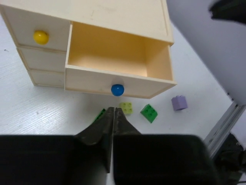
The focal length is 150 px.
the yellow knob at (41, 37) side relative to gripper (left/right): left
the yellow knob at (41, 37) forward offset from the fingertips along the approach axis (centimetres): 10.0
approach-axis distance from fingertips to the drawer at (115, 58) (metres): 0.143
